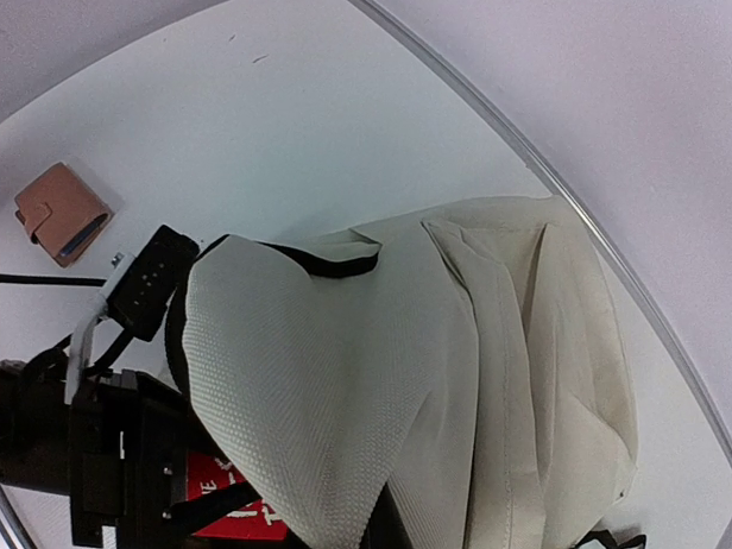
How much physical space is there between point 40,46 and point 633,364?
850mm

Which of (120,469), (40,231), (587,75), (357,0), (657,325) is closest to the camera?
(120,469)

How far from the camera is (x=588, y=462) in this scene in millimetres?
282

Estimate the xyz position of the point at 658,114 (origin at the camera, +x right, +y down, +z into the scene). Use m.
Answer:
(0.315, -0.169, 0.339)

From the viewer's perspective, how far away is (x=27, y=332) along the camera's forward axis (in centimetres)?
31.0

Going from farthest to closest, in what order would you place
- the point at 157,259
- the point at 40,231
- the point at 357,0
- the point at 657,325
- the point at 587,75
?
the point at 357,0 > the point at 657,325 > the point at 587,75 > the point at 40,231 > the point at 157,259

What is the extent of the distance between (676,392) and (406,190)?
1.451 ft

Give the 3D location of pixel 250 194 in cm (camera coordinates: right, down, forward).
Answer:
(-11.8, -8.2, 40.1)

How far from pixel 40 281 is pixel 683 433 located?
30.94 inches

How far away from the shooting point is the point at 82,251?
1.142ft

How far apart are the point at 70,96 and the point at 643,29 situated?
0.671 metres

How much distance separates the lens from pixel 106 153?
1.268ft

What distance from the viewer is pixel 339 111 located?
45.6cm

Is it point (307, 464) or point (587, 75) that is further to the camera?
point (587, 75)

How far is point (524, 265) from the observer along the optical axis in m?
0.344

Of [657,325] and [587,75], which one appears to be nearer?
[587,75]

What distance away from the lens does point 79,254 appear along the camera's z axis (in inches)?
13.62

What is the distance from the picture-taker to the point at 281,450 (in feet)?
0.273

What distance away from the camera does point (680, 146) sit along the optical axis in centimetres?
33.7

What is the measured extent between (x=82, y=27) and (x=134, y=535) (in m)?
0.577

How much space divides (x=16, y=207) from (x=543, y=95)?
65.3 centimetres

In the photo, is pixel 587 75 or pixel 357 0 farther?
pixel 357 0

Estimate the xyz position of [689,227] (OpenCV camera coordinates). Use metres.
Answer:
(0.381, -0.054, 0.376)
